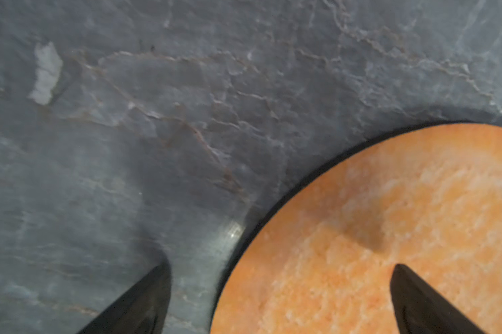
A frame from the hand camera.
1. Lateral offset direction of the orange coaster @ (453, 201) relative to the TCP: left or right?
right
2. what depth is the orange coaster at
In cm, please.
10.2
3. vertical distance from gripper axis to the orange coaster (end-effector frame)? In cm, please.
2.3 up
